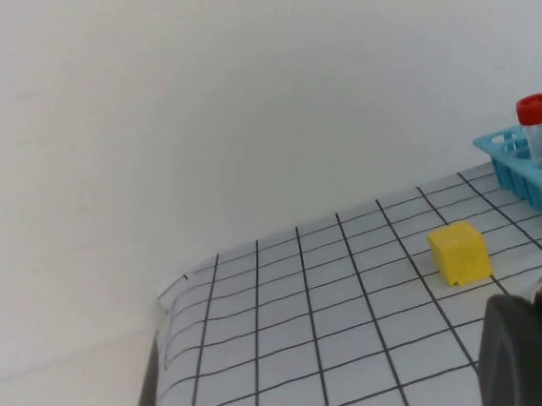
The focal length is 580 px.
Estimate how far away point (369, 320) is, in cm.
47.2
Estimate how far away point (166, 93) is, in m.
0.629
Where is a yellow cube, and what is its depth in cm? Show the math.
Location: (458, 245)
Endpoints: (451, 225), (469, 282)
Size in the image = sqrt((469 - 451)**2 + (282 - 225)**2) = 60 px
Physical size ~ 5.0 cm
Depth = focal length * physical size / size in the image = 580 * 5.0 / 60 = 48.3 cm
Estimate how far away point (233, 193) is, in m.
0.681
